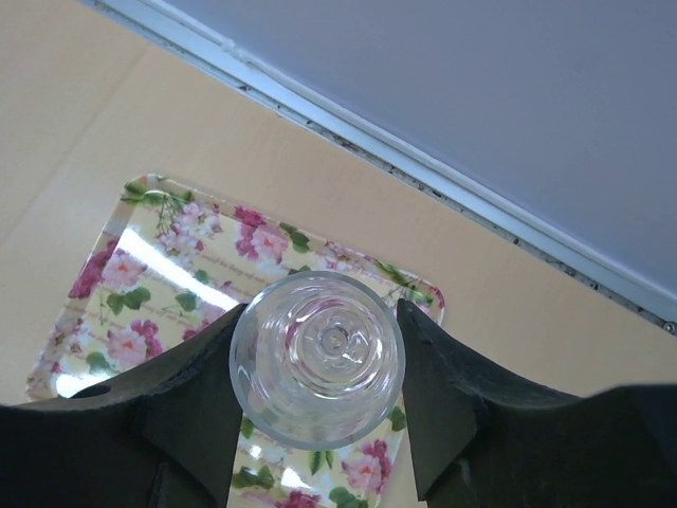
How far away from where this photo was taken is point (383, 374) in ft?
0.438

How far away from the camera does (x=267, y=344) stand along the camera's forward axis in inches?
5.28

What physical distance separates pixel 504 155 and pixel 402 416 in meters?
0.230

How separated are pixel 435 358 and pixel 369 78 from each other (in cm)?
30.3

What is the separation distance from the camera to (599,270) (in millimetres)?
398

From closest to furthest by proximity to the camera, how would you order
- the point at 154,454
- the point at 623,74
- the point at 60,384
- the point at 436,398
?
the point at 154,454, the point at 436,398, the point at 623,74, the point at 60,384

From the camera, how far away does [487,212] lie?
40.1 cm

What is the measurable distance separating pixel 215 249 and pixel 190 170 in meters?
0.078

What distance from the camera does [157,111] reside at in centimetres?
38.7

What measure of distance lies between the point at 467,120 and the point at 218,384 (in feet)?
0.956

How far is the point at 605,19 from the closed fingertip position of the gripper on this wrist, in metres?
0.193

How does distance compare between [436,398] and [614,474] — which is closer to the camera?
[614,474]

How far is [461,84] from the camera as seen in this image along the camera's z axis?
29.1 cm

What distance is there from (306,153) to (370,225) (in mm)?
90

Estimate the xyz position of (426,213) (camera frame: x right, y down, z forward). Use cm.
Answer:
(7.9, -4.0, 38.5)

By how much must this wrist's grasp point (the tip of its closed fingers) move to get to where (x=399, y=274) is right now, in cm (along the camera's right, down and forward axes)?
(5.6, -0.4, 21.3)

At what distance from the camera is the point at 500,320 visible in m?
0.371

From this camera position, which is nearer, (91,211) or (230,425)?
(230,425)

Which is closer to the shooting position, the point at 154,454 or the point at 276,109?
the point at 154,454

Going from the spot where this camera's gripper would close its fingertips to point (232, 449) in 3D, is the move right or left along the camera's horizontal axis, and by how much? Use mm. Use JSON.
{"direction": "left", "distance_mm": 25}

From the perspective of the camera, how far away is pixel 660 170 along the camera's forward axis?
26.6 cm

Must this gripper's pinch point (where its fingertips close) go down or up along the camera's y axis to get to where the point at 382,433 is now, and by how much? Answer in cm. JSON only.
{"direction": "down", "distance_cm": 12.7}

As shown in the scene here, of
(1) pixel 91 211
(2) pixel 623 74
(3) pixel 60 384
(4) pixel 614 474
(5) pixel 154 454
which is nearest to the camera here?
(4) pixel 614 474

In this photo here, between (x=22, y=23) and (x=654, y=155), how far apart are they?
0.541m

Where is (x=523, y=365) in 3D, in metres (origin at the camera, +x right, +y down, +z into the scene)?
(0.160, 0.095, 0.365)

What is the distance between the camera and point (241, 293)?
35.9 cm

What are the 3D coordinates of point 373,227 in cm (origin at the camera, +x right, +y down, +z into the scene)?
(3.0, -2.7, 37.9)
